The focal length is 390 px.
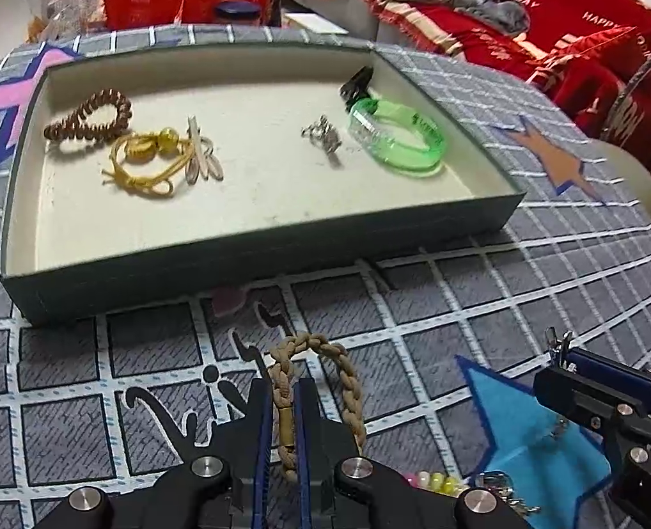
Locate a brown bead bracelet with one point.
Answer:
(87, 116)

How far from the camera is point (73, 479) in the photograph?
0.106 meters

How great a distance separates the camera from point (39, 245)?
16.2 centimetres

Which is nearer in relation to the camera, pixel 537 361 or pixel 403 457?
pixel 403 457

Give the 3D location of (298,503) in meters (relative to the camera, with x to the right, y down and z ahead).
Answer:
(-0.008, 0.087, 0.125)

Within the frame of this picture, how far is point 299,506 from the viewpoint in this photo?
12.4 cm

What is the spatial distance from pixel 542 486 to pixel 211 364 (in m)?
0.167

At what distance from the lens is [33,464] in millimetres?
103

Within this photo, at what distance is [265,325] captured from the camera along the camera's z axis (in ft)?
0.552

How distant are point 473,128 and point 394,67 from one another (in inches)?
3.94

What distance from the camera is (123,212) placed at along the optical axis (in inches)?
7.33

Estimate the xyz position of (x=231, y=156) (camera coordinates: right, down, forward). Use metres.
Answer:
(-0.056, -0.067, 0.230)

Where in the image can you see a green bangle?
(399, 139)

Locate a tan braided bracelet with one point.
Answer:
[344,373]

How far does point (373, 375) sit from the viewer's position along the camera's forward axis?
166mm

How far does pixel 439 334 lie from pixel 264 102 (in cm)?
21.0

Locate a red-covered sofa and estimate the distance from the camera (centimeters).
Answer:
[536, 11], 126.7 centimeters

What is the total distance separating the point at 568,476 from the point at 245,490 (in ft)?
0.585

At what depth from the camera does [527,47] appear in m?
1.251

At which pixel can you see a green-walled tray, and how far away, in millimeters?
(268, 260), 173 millimeters

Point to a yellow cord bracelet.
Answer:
(146, 161)

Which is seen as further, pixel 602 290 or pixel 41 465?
pixel 602 290

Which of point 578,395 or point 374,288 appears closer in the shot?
point 578,395
